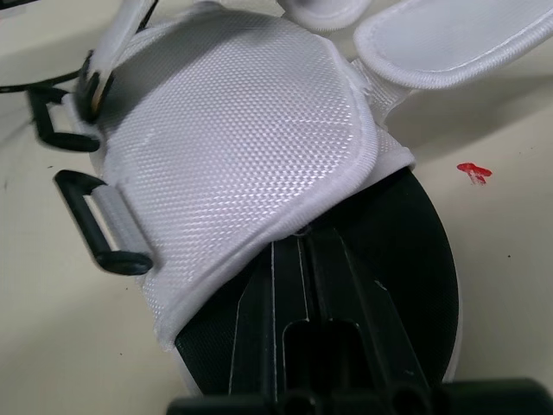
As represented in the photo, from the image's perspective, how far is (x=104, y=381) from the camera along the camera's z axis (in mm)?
97

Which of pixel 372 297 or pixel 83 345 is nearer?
pixel 372 297

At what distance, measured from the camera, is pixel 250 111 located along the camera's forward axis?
0.096 meters

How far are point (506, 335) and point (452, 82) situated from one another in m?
0.077

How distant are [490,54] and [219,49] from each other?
0.290ft

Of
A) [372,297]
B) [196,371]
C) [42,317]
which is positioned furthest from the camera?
[42,317]

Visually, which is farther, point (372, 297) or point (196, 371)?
point (196, 371)

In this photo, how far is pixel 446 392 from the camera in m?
0.041

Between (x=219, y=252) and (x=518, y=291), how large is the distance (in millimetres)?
87

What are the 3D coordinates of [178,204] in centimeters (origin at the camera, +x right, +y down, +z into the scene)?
(-2.8, -0.1, 9.4)

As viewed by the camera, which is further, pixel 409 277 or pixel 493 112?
pixel 493 112

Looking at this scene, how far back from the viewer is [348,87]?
103 mm

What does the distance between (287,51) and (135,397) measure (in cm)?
11.2

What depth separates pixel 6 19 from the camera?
34.0 centimetres

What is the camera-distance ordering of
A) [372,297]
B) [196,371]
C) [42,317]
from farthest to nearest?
[42,317] > [196,371] > [372,297]

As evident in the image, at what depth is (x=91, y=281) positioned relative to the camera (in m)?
0.122

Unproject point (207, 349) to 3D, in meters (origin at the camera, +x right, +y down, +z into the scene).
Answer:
(-0.018, 0.037, 0.088)

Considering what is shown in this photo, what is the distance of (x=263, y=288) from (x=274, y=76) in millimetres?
65

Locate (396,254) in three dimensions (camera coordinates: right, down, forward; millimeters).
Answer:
(35, 14, 99)

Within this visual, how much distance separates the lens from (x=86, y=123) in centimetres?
11.0

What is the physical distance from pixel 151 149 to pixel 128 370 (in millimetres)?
65

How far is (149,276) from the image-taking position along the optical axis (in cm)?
9.2

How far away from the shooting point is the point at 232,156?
94 millimetres
